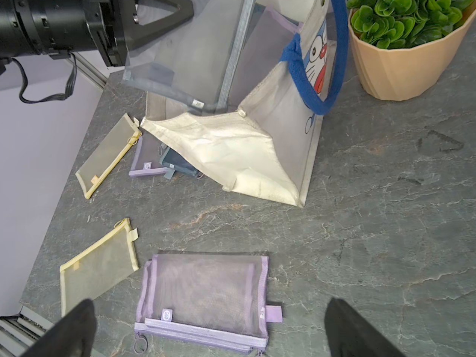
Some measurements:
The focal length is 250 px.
Q: In the approach direction, what's the distance between the fingertips and the canvas bag at (251, 147)? Reply in plain English.
A: The remaining forward travel before the fingers are even with the canvas bag at (251, 147) is 228 millimeters.
Q: Could you work out how far sideways the hand has to go to line up with the canvas bag at (251, 147)? Reply in plain English.
A: Measured sideways from the fingers, the position of the canvas bag at (251, 147) is 49 millimeters right.
